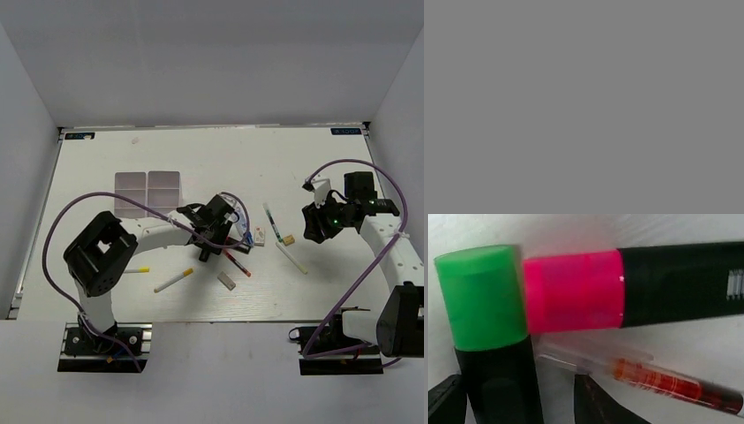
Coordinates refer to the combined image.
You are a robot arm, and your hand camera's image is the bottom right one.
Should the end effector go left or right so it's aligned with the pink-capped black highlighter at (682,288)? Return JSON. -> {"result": "right"}
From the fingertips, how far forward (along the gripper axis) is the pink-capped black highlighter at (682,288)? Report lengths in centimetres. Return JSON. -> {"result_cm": 0.8}
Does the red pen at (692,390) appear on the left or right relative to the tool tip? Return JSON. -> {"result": "right"}
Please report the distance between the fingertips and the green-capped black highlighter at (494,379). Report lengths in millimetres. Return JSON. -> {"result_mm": 22}
